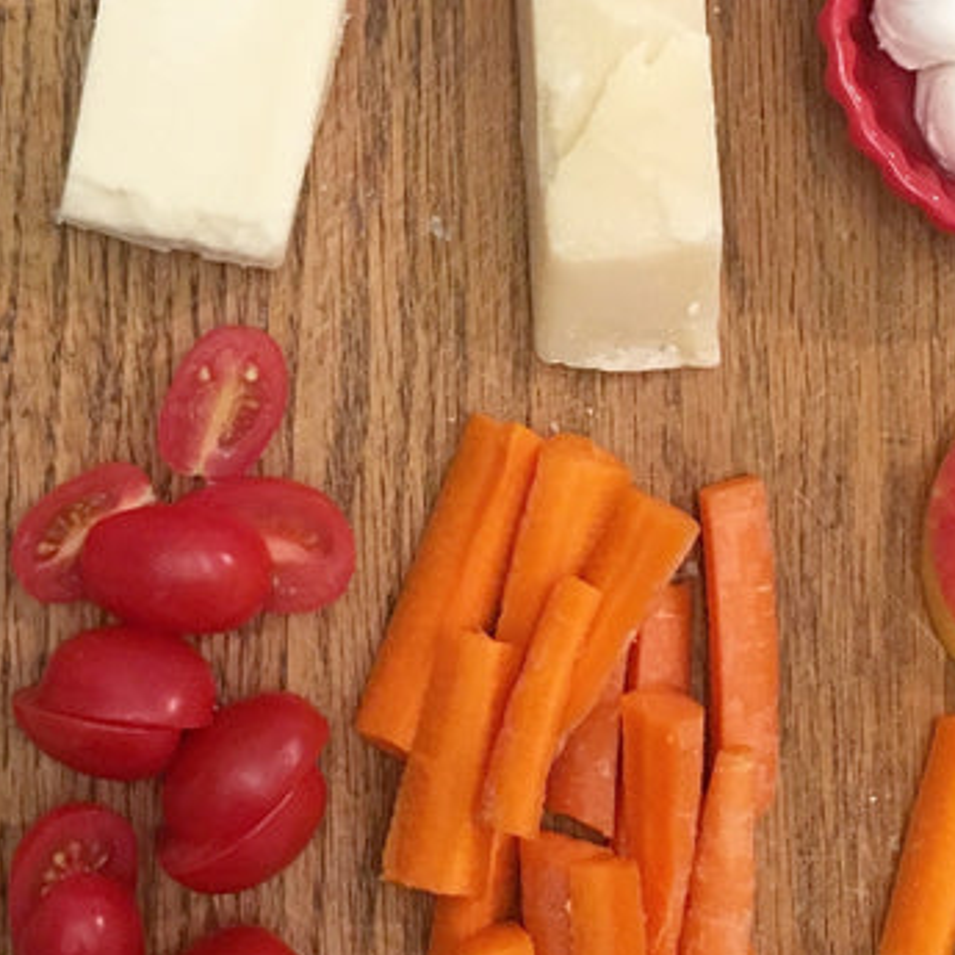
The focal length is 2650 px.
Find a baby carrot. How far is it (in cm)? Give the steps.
Location: (449, 574)
Opposite edges: (375, 746), (513, 424)
Apparent size = √((513 - 375)² + (746 - 424)²) = 350 px
Real size ≈ 6.3 cm
Distance from the camera = focal length × real size / apparent size = 2650 × 6.3 / 350 = 47.7 cm
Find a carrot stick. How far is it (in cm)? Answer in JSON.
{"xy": [723, 939], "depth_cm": 47.6}
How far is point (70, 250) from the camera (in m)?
0.487
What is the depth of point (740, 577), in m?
0.483
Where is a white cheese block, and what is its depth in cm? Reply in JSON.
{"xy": [618, 123], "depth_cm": 46.9}
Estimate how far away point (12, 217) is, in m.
0.486
